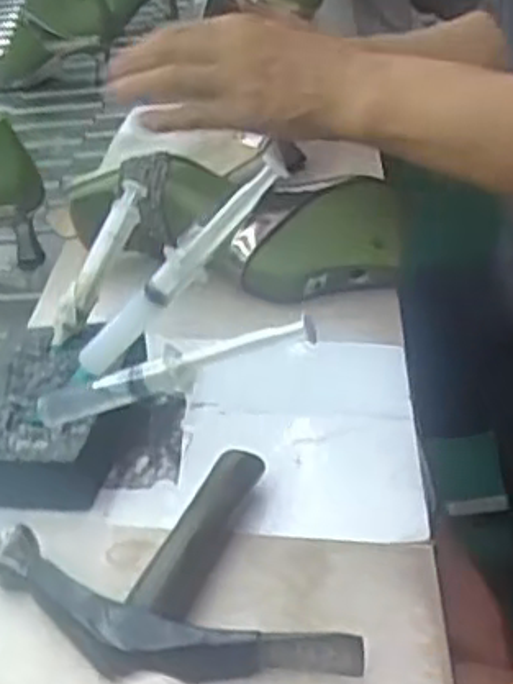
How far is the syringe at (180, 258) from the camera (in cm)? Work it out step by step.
Edges: (282, 157), (77, 381)
Real size ≈ 15.2 cm
Size in pixels = sqrt((282 - 77)^2 + (381 - 157)^2) = 304 px
Focal length ≈ 940 px
Distance from the camera = focal length * real size / size in pixels = 940 * 15.2 / 304 = 47.0 cm
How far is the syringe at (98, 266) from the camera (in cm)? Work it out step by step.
Edges: (139, 182), (53, 346)
Real size ≈ 11.0 cm
Size in pixels = sqrt((139 - 53)^2 + (346 - 182)^2) = 185 px
Distance from the camera = focal length * real size / size in pixels = 940 * 11.0 / 185 = 55.9 cm
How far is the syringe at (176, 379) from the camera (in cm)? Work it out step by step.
Edges: (36, 414), (315, 332)
Real size ≈ 14.4 cm
Size in pixels = sqrt((315 - 36)^2 + (414 - 332)^2) = 291 px
Distance from the camera = focal length * real size / size in pixels = 940 * 14.4 / 291 = 46.5 cm
